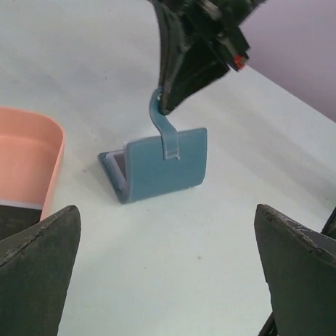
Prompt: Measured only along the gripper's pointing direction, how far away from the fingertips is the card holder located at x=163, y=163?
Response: 138 mm

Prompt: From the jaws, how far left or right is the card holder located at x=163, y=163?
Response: 6 mm to the left

